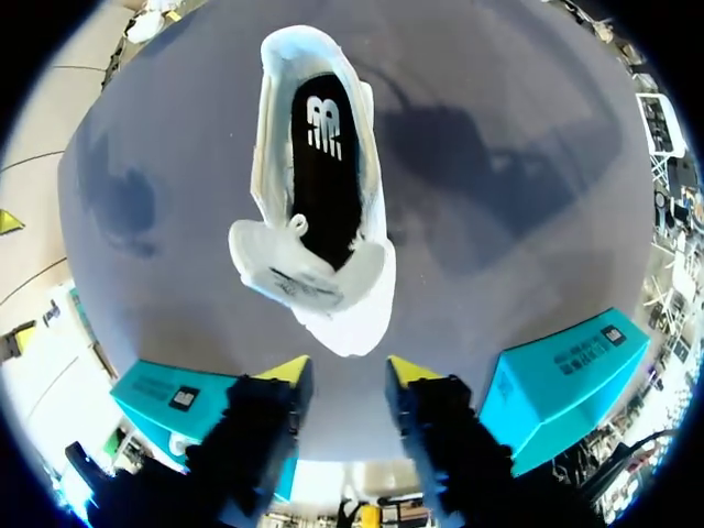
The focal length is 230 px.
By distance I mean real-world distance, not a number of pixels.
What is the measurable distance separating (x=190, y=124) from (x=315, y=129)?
0.600 feet

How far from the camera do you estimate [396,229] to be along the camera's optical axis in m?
0.234

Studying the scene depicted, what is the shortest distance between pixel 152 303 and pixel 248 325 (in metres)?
0.207

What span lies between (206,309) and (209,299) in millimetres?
21

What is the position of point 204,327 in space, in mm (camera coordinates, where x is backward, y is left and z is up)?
(-298, 223, -88)

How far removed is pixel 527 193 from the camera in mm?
206

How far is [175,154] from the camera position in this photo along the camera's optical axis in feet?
0.690

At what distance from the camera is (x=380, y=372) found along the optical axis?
0.303 metres

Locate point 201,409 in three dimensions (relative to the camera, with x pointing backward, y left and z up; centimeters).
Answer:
(-25.6, 22.9, -21.6)

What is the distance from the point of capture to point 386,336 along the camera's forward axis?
0.918ft

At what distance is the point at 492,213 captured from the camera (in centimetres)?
22.0

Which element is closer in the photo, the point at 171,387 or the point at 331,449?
the point at 171,387

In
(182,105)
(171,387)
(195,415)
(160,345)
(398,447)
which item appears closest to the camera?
(182,105)

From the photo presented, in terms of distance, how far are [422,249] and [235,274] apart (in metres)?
0.221

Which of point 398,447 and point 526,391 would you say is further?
point 398,447

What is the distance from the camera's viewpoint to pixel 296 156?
180 mm

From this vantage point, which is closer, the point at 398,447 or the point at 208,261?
the point at 208,261

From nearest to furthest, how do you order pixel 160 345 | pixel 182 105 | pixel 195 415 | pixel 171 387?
1. pixel 182 105
2. pixel 195 415
3. pixel 171 387
4. pixel 160 345

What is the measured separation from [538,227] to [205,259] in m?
0.427

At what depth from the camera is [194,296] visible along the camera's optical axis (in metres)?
0.280

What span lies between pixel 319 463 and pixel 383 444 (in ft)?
0.675

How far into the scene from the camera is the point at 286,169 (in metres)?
0.180

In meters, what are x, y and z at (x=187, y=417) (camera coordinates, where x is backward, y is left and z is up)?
(-0.235, 0.248, -0.226)
